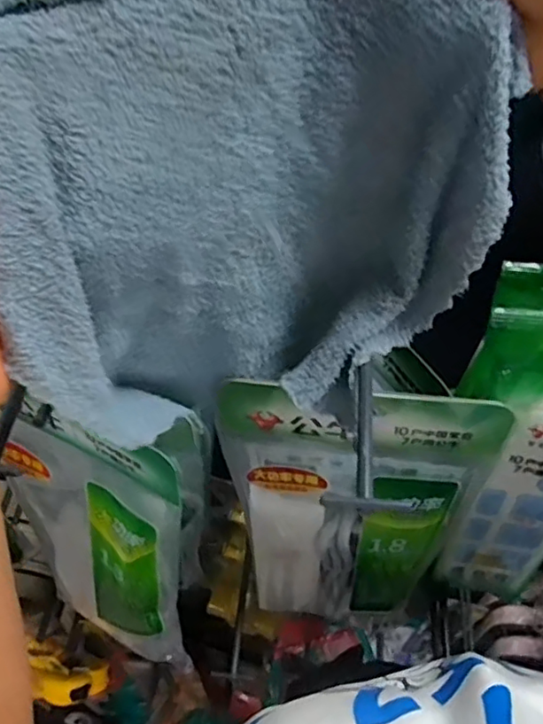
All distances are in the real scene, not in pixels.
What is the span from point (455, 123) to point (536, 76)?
1.46 inches

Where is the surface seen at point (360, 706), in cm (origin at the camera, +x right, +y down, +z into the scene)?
(4.5, 17.6, 29.3)

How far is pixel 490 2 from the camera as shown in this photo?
0.754 feet

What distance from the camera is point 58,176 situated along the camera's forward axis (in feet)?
0.691

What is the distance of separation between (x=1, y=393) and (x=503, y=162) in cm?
21.8

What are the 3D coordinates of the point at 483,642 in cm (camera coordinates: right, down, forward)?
(37.7, 50.3, 104.9)

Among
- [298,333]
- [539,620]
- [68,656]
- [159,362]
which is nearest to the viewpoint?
[159,362]

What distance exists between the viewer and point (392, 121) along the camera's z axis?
26.8cm

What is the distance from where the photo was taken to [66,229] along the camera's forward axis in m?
0.214

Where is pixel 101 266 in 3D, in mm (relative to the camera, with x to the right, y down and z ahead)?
(-66, -36, 233)

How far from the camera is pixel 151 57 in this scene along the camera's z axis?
21.4cm

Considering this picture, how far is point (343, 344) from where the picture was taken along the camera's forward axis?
0.305 metres

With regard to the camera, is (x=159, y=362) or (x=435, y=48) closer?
(x=435, y=48)

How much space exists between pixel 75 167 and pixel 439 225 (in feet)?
0.534

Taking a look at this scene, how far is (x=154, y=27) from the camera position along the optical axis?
21.2 cm

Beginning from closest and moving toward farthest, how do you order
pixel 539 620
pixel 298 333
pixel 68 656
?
pixel 298 333 → pixel 68 656 → pixel 539 620

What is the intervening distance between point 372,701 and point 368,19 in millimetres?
307

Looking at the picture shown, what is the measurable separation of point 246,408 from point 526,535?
0.263 metres

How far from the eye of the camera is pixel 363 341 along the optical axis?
30.4cm

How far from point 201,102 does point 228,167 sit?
28 millimetres

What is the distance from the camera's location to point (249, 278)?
29.2cm

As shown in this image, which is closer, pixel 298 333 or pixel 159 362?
pixel 159 362

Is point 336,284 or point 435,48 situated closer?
point 435,48
